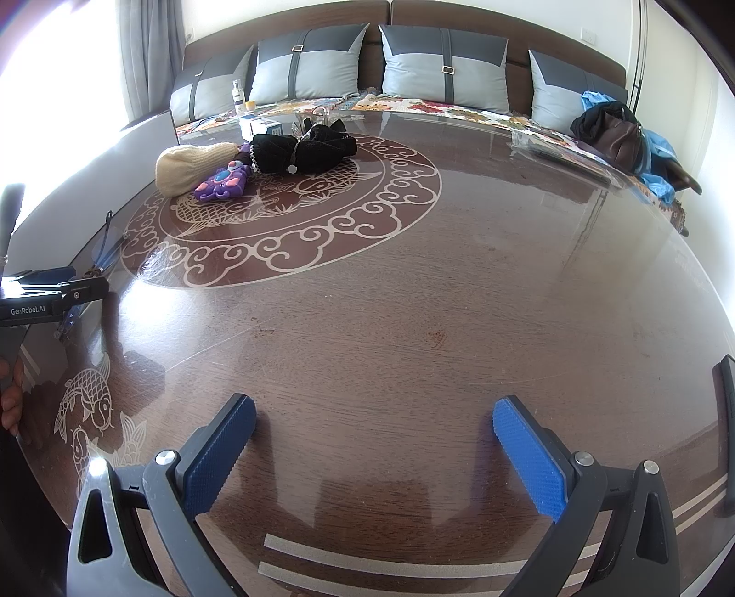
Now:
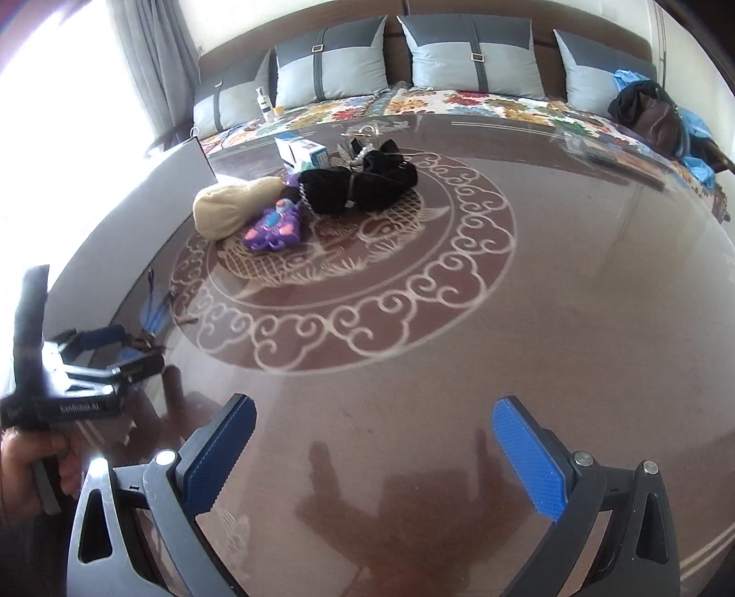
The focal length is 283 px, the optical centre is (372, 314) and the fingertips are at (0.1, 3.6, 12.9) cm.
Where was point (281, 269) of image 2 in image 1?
[222, 214]
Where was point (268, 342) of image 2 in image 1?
[198, 266]
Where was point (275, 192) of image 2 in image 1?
[229, 156]
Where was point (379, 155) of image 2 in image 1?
[326, 129]
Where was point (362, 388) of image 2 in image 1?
[271, 297]
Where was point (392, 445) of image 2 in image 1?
[292, 344]
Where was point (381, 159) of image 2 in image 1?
[326, 131]
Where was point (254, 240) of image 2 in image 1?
[203, 191]
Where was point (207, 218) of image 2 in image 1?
[167, 175]
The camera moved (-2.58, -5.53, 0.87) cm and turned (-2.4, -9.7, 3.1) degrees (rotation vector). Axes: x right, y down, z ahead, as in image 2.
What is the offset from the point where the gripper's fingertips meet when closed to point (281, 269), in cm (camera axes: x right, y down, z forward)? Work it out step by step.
Match in image 1: (222, 214)
Lens distortion: too large to triangulate
Depth: about 22.3 cm
Right of the camera: about -7.5 cm
Down from the camera: about -3.7 cm
From the fingertips = (right, down, depth) - fingertips = (-7.5, -3.7, 22.3) - (0.1, 3.6, 12.9) = (-7.6, -7.3, 9.4) cm
Would the fingertips close on that exact spot? no
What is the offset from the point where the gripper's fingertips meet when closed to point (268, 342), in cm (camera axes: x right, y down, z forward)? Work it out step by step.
Match in image 1: (198, 266)
Lens distortion: too large to triangulate
Depth: about 18.2 cm
Right of the camera: about -7.0 cm
Down from the camera: about 1.9 cm
From the fingertips = (right, down, depth) - fingertips = (-7.0, 1.9, 18.2) - (0.1, 3.6, 12.9) = (-7.1, -1.7, 5.3) cm
Would the fingertips close on that exact spot? no
